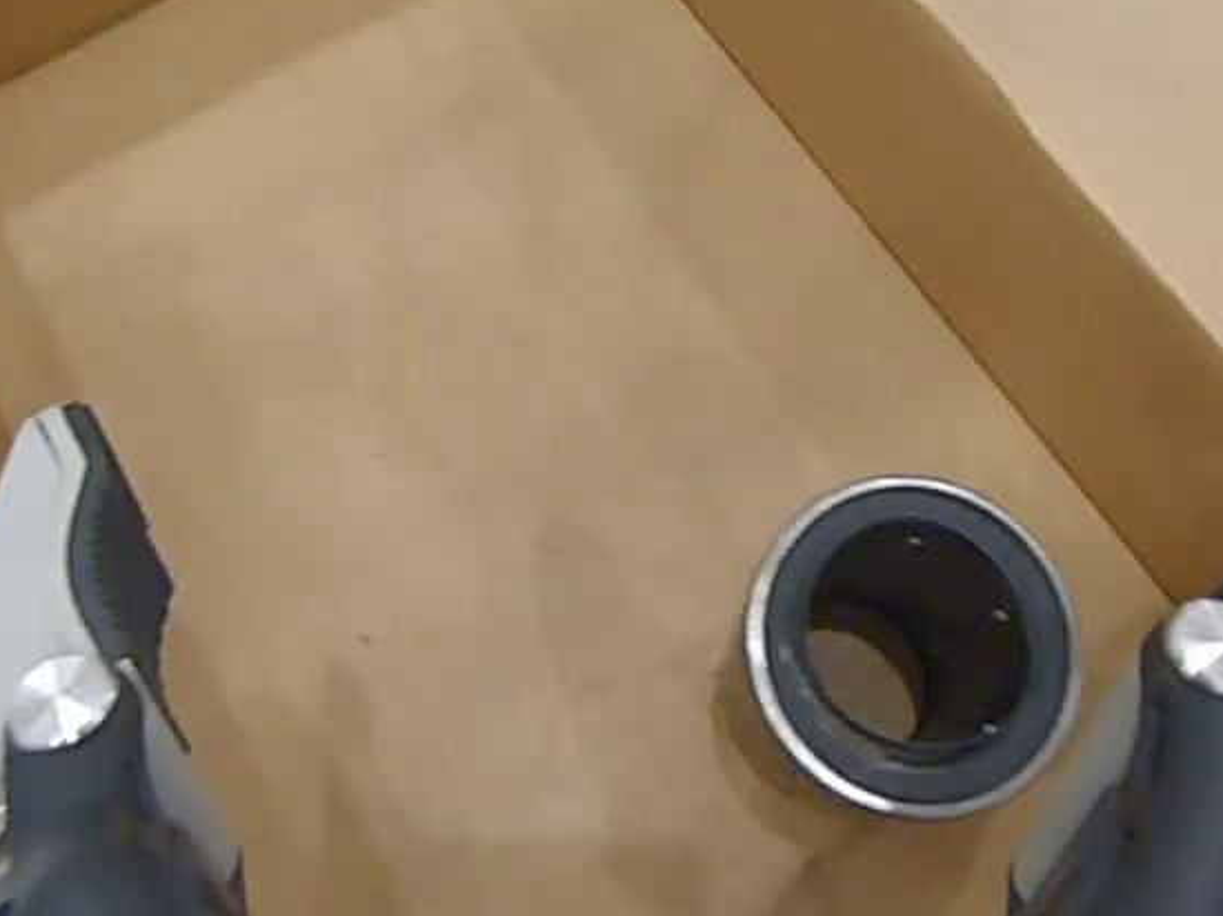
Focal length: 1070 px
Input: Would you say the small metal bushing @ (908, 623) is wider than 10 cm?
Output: No
